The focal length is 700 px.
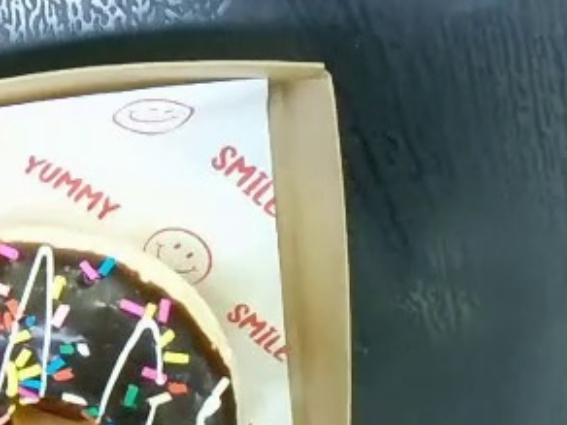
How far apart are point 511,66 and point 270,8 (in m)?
0.060

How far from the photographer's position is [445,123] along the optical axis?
17.1 centimetres

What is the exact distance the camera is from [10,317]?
14.5 centimetres

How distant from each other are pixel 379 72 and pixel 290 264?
51 mm

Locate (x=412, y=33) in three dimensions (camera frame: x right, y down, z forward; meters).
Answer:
(0.030, -0.043, 0.162)

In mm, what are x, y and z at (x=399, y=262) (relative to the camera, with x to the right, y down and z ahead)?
(31, 13, 187)

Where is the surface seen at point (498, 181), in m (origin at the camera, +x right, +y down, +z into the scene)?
(0.056, -0.009, 0.178)

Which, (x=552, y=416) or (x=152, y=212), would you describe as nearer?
(x=152, y=212)

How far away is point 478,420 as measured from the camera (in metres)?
0.211

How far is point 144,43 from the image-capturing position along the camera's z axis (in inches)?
6.31

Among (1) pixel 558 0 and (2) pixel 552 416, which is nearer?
(1) pixel 558 0

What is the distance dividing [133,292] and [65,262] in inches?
0.63

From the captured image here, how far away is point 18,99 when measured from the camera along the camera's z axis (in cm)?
13.9

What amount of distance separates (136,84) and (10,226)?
0.042m

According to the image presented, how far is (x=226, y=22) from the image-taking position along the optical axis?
15.9 centimetres

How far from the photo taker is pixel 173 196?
0.490 ft

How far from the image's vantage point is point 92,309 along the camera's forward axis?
14.6 cm

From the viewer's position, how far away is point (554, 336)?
0.199 metres

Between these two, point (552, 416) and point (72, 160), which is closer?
point (72, 160)

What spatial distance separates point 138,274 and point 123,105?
0.036 meters

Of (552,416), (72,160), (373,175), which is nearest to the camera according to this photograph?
(72,160)

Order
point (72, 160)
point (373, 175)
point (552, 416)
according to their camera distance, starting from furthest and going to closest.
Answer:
point (552, 416) > point (373, 175) > point (72, 160)
